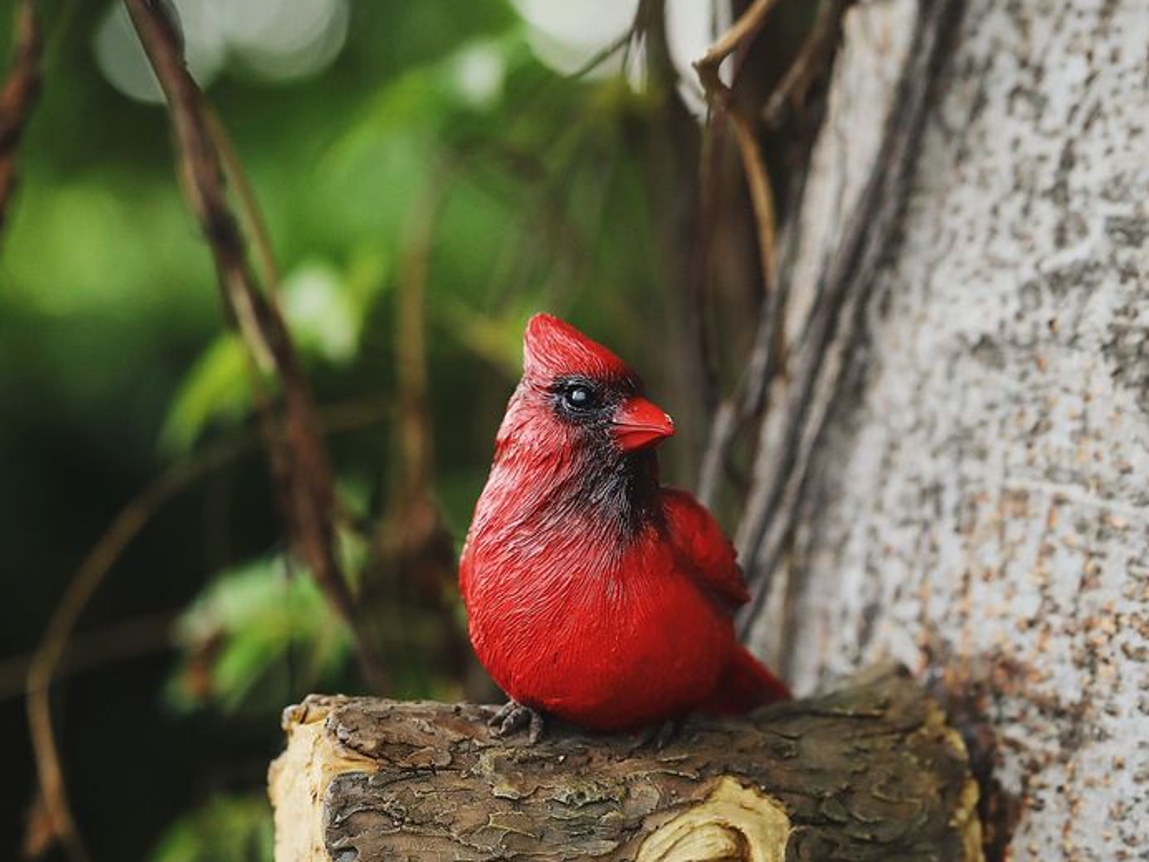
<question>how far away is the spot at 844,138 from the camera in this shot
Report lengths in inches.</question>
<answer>Looks like 23.6 inches.</answer>
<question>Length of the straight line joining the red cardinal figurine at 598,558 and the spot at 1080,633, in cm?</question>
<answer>About 12.0 centimetres, straight-line.</answer>
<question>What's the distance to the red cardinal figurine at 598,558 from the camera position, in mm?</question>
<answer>It's about 492 millimetres away.</answer>
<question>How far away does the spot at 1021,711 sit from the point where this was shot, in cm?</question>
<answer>About 53.1 centimetres.</answer>
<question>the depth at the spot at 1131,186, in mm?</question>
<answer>I'd say 528 millimetres.</answer>
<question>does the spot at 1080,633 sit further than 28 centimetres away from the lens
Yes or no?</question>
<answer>yes</answer>
